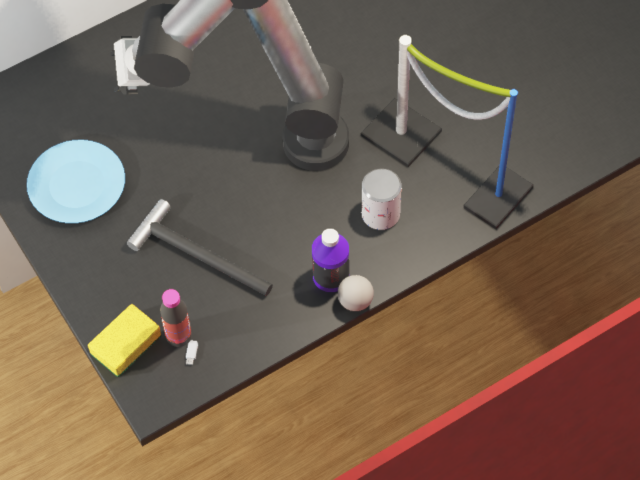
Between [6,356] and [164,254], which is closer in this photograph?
[164,254]

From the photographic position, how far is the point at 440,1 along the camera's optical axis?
338.6 cm

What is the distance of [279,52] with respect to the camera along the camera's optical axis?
2900 mm

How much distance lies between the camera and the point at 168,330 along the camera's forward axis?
2942mm

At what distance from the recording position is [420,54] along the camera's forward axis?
2.96 meters

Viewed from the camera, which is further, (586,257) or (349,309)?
(586,257)

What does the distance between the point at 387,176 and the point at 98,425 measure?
112.8 cm

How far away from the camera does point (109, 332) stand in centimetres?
296.9

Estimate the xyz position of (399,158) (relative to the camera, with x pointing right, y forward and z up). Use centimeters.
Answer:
(15.6, 317.6, 16.0)

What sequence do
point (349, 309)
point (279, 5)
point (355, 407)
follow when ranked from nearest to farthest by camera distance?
point (279, 5), point (349, 309), point (355, 407)

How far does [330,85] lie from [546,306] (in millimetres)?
1110

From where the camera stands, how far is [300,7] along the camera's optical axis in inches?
133.25

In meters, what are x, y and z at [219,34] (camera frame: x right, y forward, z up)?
(-0.208, 3.353, 0.425)

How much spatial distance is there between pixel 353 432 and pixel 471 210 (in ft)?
2.78

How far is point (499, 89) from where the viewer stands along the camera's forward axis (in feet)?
9.38

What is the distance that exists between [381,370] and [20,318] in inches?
34.83

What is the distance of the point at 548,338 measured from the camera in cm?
387.6

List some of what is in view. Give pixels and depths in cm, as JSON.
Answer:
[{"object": "can", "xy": [381, 199], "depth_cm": 301.6}, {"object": "bottle", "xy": [330, 260], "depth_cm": 295.0}]
